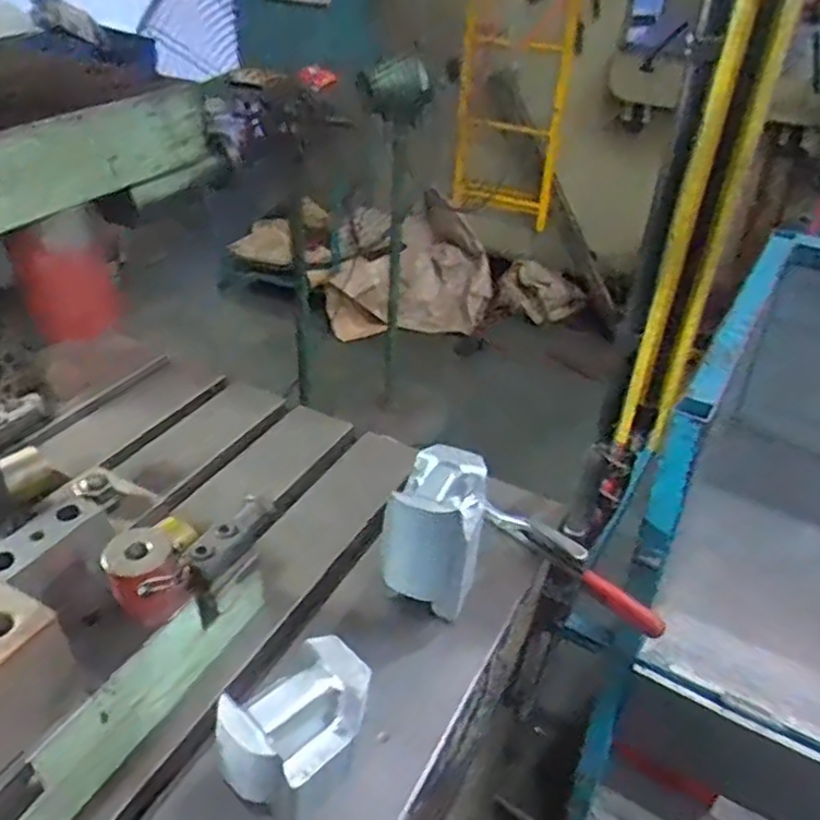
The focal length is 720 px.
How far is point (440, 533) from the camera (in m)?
0.657
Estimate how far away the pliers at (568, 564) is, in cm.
74.4
